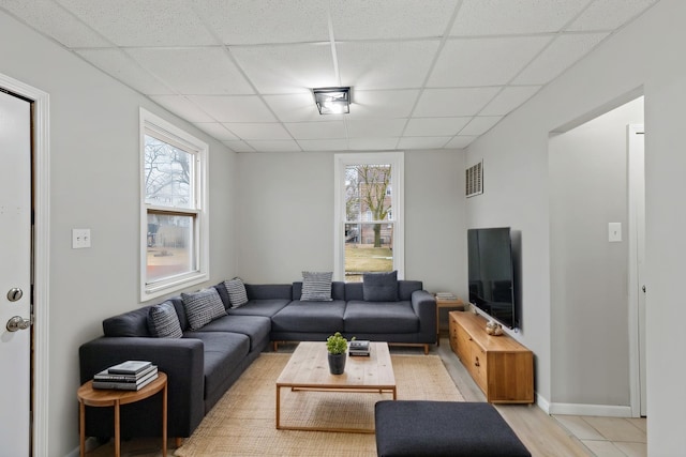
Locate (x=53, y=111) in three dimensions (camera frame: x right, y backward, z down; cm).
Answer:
(-175, -207, -70)

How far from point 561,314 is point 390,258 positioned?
262 cm

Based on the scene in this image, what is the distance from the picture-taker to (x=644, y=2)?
1722 millimetres

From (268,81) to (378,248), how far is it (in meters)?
3.04

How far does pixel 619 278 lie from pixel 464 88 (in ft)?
6.13

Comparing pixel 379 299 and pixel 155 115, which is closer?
pixel 155 115

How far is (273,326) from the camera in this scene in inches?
158

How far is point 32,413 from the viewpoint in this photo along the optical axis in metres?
1.95

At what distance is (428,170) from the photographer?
494 centimetres

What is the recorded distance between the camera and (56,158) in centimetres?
209

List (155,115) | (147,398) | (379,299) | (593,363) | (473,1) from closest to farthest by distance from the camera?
(473,1) → (147,398) → (593,363) → (155,115) → (379,299)

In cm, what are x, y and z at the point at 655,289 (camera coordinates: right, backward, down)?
(159, -175, 31)

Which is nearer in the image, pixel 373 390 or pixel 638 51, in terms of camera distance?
pixel 638 51

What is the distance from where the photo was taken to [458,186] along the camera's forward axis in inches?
193

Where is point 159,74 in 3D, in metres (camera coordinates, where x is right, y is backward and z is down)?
(-1.34, -2.50, -1.12)

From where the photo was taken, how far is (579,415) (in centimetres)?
261

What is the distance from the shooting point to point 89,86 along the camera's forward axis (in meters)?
2.35

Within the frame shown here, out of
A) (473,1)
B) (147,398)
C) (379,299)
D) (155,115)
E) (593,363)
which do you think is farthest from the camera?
(379,299)

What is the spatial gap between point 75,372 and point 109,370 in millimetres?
414

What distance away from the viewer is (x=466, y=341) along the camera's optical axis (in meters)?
3.48

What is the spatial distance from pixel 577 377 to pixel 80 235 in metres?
3.69

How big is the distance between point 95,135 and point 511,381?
369 cm

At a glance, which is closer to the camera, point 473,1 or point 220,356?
point 473,1
